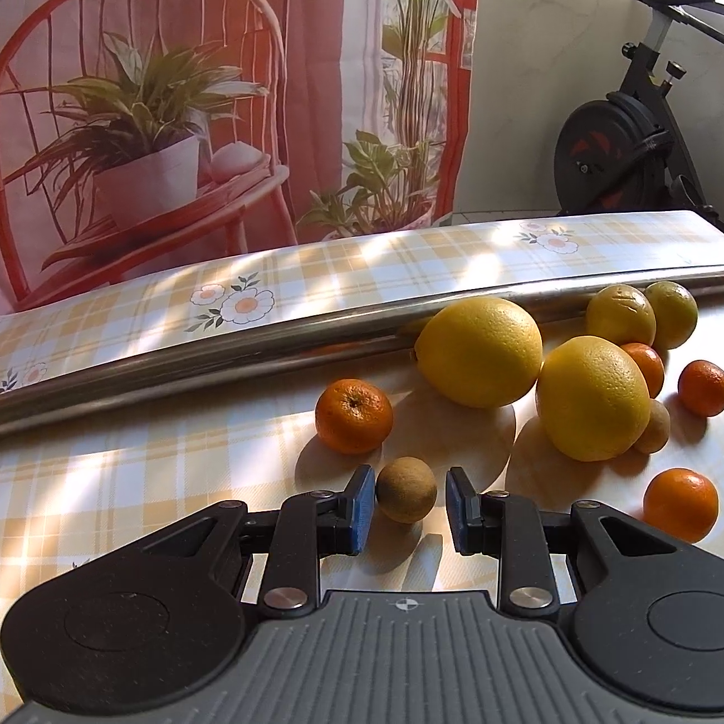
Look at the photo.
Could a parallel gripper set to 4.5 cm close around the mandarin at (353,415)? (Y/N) Y
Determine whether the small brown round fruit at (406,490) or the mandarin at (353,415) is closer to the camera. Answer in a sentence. Comparing the small brown round fruit at (406,490) and the mandarin at (353,415), the smaller distance from the camera belongs to the small brown round fruit.
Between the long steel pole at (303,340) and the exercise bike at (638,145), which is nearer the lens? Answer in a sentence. Of the exercise bike at (638,145) and the long steel pole at (303,340), the lower depth value goes to the long steel pole.
